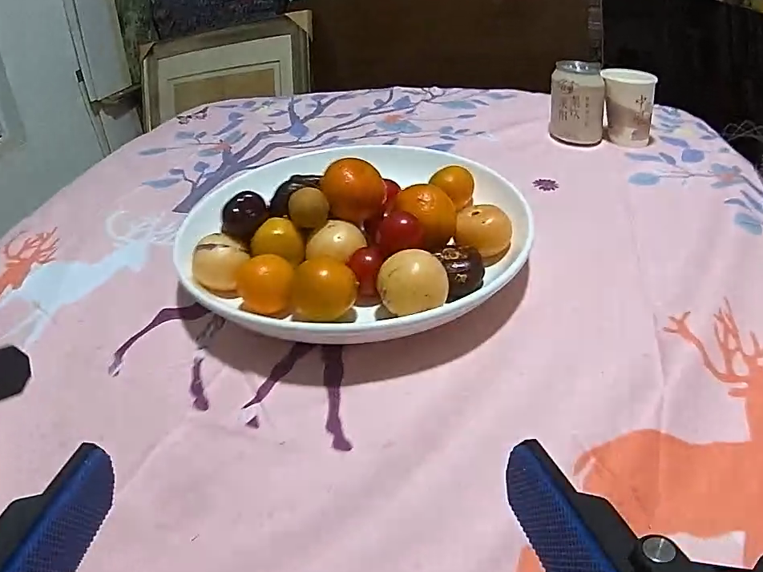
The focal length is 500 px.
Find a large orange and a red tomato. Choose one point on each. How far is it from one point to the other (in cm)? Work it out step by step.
Large orange: pixel (430, 204), depth ~ 30.5 cm
Red tomato: pixel (399, 230), depth ~ 29.9 cm
Offset across the image ~ 2.8 cm
Depth offset = 30.5 - 29.9 = 0.6 cm
Distance = sqrt(offset across the image**2 + depth offset**2) = sqrt(2.8**2 + 0.6**2) = 2.9 cm
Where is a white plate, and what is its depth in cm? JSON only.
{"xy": [409, 165], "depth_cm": 42.5}
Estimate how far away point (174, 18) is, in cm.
156.7
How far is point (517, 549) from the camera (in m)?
0.17
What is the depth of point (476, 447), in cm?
21.8
